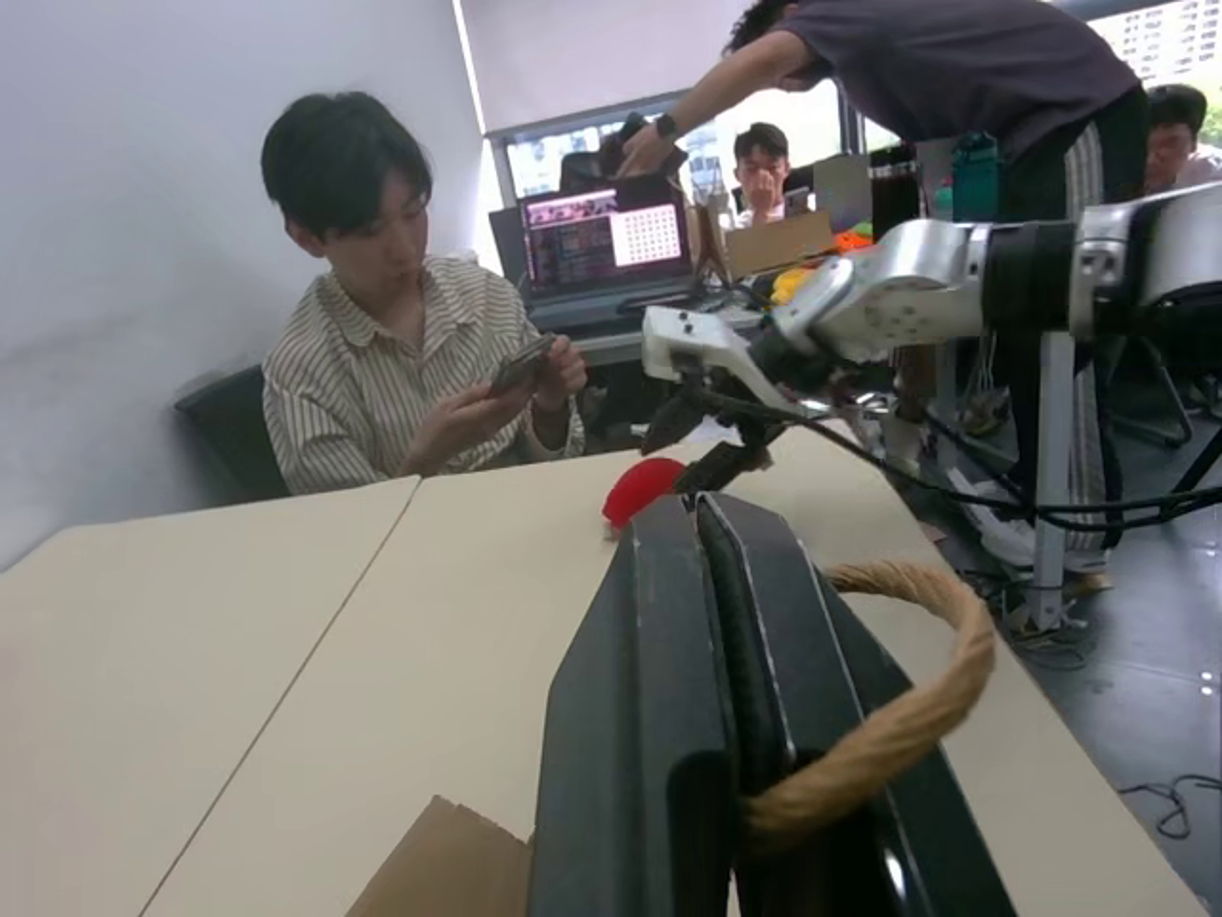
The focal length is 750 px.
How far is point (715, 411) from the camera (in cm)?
46.1
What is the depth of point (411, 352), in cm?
102.3
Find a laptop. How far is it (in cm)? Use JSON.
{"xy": [608, 249], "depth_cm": 141.7}
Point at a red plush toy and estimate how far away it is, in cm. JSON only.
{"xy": [652, 478], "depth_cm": 52.3}
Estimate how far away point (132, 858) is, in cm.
36.4
